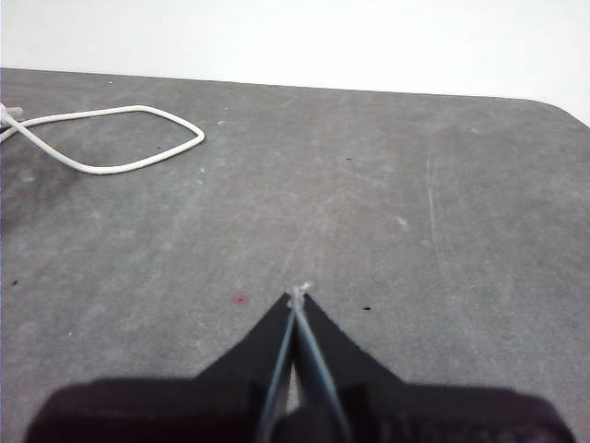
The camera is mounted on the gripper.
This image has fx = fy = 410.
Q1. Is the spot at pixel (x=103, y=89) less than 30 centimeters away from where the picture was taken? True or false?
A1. False

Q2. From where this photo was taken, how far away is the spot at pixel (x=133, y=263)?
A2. 31.2 centimeters

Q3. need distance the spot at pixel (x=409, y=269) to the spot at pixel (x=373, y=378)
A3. 25.4 centimeters

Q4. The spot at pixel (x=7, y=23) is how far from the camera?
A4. 67.2 centimeters

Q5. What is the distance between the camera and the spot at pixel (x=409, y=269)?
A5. 32.5 centimeters

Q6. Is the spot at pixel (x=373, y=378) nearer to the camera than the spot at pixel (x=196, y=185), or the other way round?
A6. The spot at pixel (x=373, y=378)

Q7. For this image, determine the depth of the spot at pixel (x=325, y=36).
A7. 67.6 centimeters

